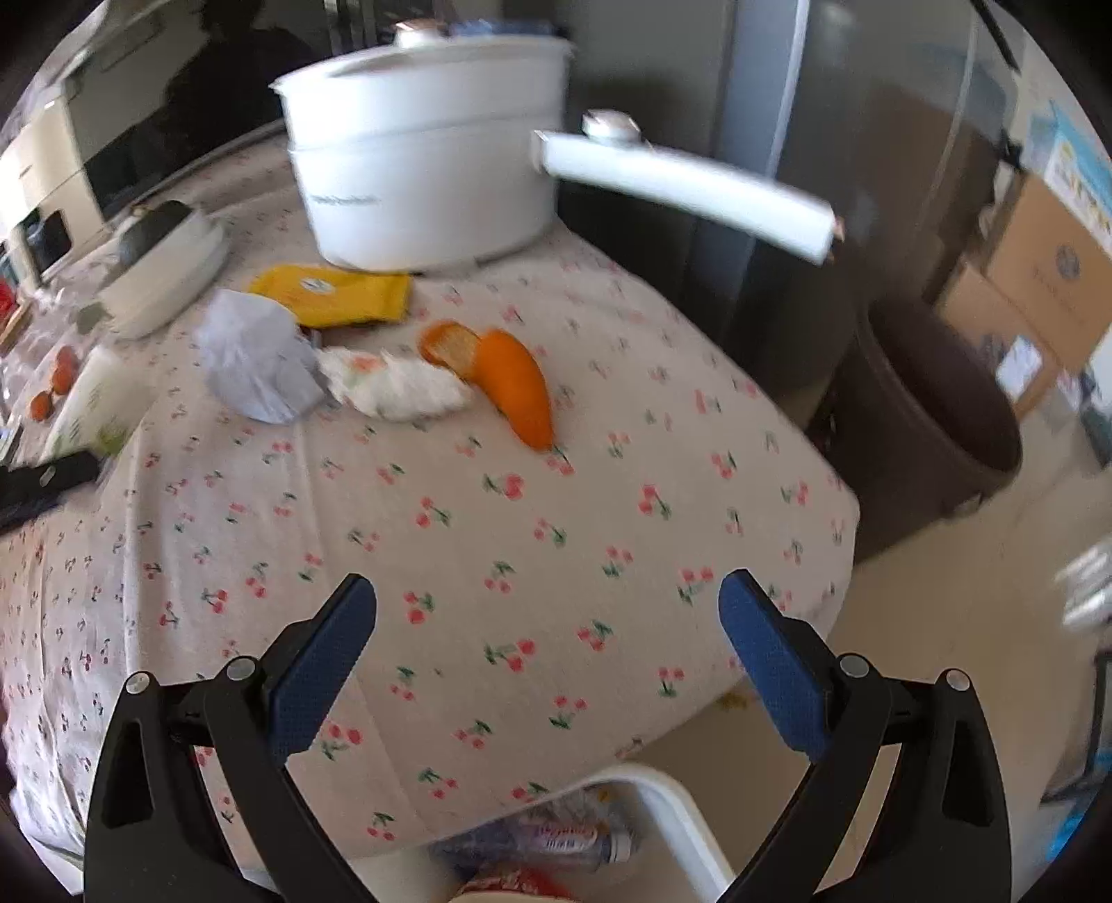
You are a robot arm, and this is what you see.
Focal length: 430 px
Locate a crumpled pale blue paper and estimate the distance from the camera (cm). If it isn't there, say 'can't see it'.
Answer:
(x=256, y=365), 17.4 cm
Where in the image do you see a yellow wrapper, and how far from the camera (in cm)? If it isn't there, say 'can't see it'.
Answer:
(x=333, y=296), 25.3 cm
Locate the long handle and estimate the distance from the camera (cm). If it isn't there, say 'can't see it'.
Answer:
(x=707, y=189), 21.2 cm
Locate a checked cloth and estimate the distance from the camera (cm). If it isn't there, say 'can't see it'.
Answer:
can't see it
